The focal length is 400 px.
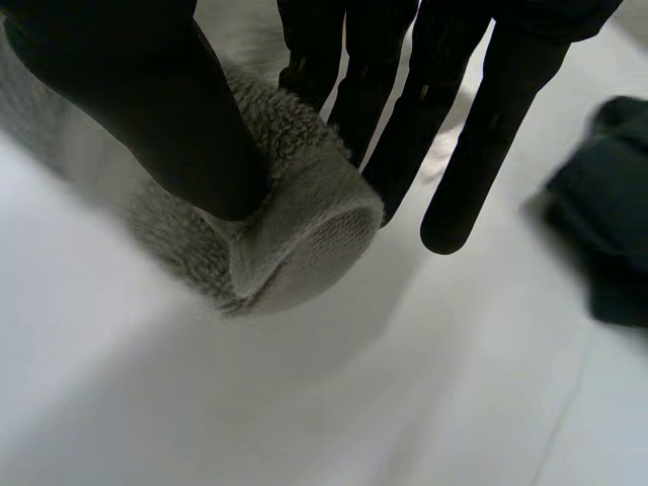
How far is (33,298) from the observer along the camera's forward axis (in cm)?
15.6

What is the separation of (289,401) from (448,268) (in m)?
0.111

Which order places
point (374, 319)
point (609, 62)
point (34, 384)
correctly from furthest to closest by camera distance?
point (609, 62) → point (374, 319) → point (34, 384)

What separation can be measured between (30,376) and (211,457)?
0.074 meters

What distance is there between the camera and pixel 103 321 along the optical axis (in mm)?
160

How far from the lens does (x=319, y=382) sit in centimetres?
17.7

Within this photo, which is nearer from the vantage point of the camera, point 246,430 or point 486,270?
point 246,430

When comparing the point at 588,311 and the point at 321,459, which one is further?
the point at 588,311

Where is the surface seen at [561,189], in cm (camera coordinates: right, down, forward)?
(15.3, -3.2, 25.2)

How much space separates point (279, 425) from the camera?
16.6 cm

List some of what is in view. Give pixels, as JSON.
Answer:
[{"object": "towel", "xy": [295, 243]}]

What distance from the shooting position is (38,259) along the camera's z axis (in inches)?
6.29

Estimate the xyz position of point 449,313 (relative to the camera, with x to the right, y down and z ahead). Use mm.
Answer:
(67, 39, 209)

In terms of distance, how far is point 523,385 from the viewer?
0.677ft

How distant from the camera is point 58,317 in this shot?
0.156m

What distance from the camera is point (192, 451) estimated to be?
0.154 metres

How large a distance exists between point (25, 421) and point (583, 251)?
0.298 meters

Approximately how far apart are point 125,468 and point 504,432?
0.557 ft
